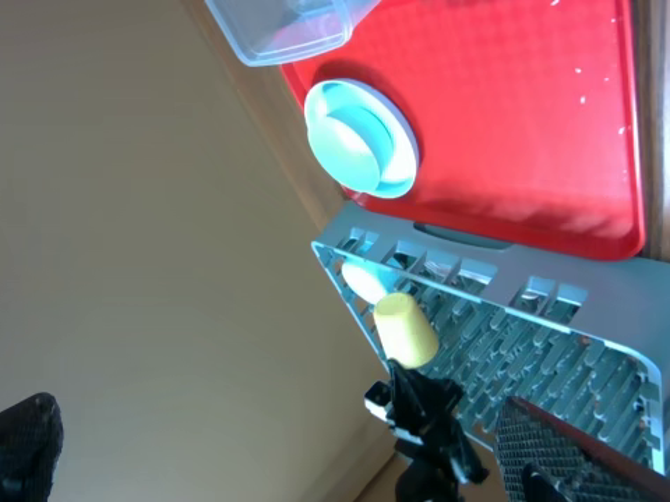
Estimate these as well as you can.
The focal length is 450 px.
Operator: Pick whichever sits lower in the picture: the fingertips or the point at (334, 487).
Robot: the point at (334, 487)
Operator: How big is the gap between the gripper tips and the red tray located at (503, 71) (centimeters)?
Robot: 41.3
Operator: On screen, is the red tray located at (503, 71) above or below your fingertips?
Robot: above
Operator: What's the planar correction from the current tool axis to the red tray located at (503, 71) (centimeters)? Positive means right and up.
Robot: 19.8, 4.9
